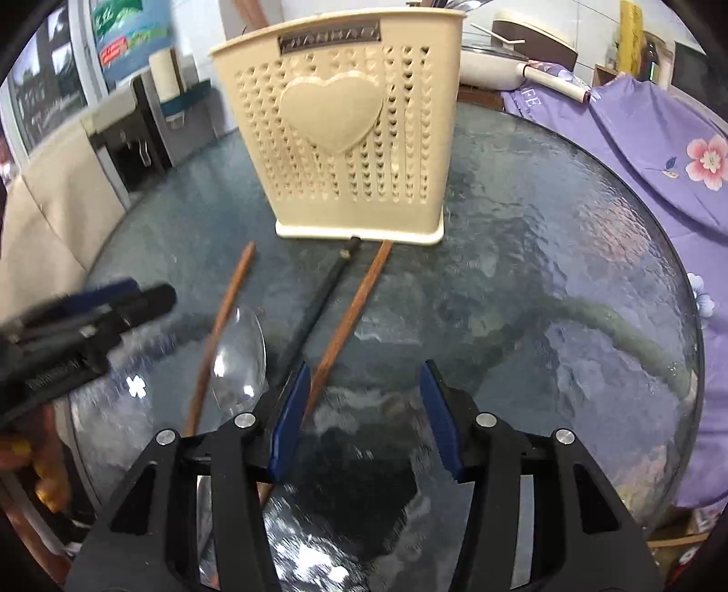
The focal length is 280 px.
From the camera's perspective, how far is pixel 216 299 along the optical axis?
18.7 centimetres

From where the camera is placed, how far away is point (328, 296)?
0.585 feet

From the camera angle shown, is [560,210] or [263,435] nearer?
[263,435]

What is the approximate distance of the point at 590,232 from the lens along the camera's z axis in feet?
0.655

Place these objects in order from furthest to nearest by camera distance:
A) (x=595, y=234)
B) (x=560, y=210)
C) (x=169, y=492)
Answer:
(x=560, y=210), (x=595, y=234), (x=169, y=492)

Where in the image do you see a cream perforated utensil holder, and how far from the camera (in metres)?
(346, 137), 0.142 metres

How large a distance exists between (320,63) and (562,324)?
0.686 ft

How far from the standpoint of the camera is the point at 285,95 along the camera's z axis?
0.123 metres

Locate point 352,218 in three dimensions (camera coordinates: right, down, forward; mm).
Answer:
(-8, -54, 196)

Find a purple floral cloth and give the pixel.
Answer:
[637,137]

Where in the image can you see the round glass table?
(546, 237)

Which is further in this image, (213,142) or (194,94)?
(194,94)

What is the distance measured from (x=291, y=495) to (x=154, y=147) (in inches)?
37.55

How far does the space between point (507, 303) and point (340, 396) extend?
0.384ft

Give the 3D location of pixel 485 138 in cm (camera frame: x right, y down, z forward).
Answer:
(17.4, -22.2, 32.8)

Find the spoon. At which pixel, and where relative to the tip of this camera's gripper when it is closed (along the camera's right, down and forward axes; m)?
(239,360), offset (-0.065, -0.002, 0.002)

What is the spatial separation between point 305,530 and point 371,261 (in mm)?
170

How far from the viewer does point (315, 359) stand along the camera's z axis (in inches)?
6.01

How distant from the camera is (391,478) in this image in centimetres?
11.1

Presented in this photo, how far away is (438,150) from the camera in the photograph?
0.140m

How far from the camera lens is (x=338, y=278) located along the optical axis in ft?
0.610
